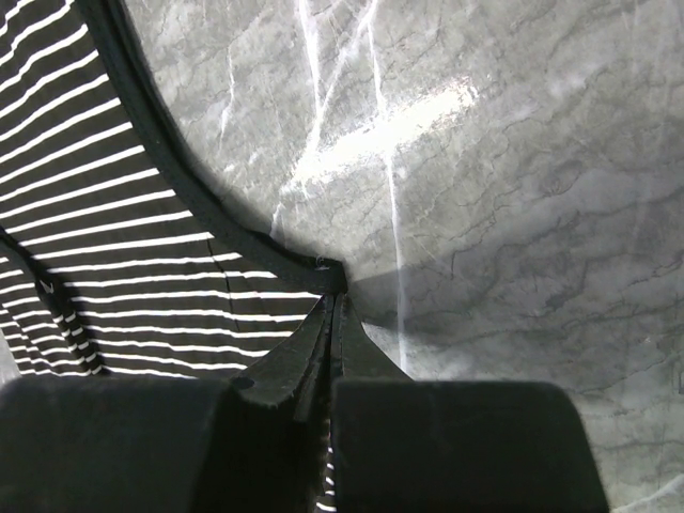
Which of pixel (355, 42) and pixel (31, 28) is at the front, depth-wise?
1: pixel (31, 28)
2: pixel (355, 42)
2: pixel (355, 42)

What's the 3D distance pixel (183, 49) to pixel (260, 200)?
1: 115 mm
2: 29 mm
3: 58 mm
3: 58 mm

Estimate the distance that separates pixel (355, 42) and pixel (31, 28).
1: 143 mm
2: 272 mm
1: 143 mm

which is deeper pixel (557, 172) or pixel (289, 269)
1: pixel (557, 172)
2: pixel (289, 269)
2: pixel (289, 269)

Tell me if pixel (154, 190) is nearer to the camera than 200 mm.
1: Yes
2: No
1: Yes

